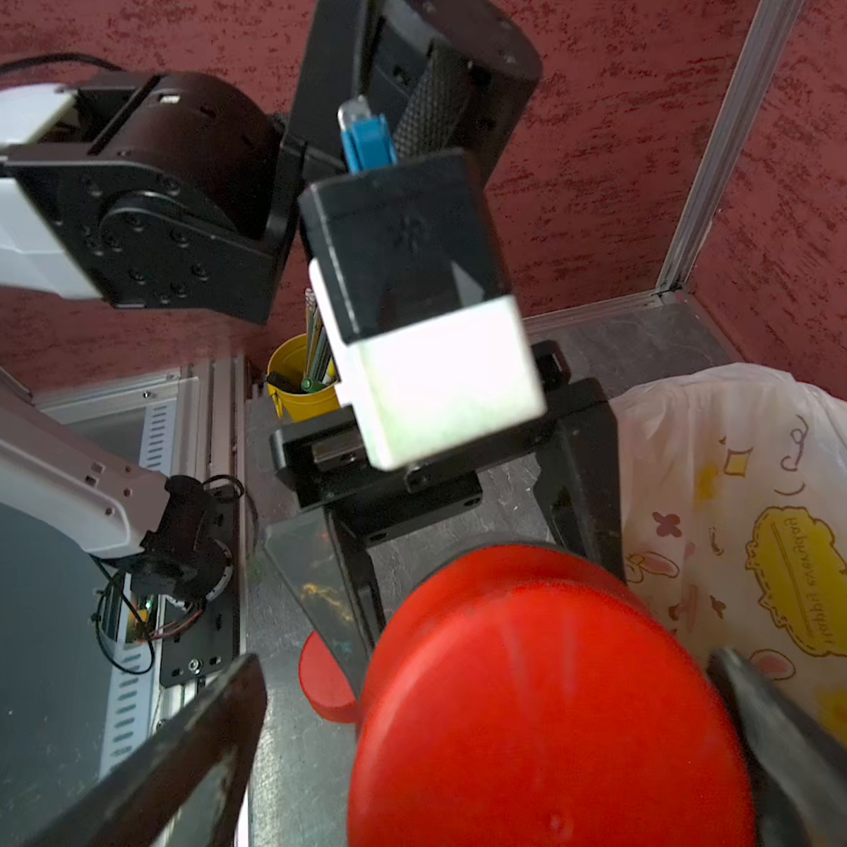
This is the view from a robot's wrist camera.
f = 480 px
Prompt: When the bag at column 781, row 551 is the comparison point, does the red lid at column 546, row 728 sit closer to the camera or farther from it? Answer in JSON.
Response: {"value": "closer"}

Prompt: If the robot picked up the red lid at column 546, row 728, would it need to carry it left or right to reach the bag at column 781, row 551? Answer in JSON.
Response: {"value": "right"}

